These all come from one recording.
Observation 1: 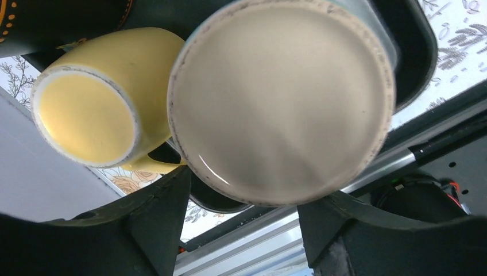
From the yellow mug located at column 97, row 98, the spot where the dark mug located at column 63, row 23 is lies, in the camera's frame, 0.030 m to the left, 0.045 m up and 0.019 m forward.
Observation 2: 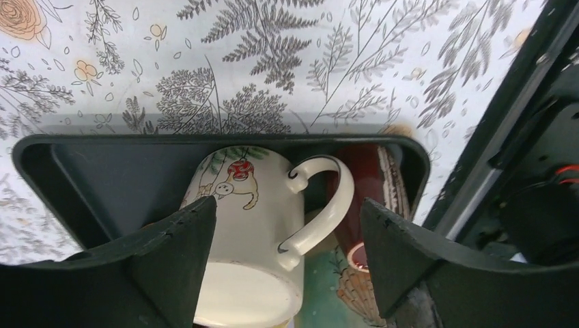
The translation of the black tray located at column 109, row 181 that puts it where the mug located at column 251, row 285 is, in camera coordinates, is 0.151 m to the right, 0.061 m down and 0.095 m back.
